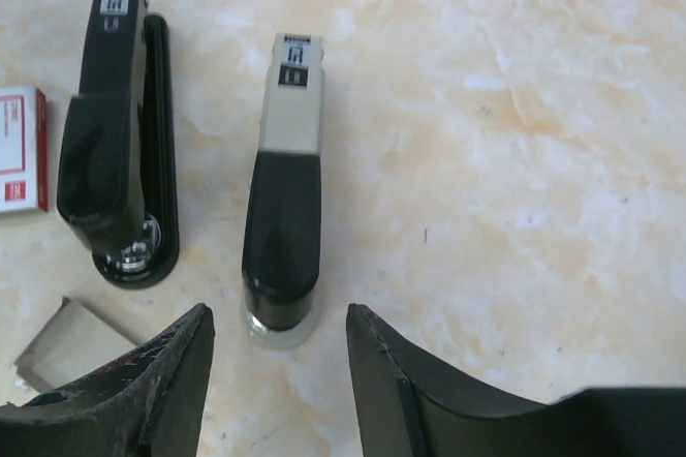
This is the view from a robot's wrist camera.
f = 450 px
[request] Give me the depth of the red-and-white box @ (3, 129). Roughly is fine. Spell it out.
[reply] twenty-three centimetres
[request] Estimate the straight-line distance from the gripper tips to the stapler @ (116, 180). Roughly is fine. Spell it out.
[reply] eight centimetres
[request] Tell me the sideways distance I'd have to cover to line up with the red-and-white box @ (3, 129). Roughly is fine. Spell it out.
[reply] left fifteen centimetres
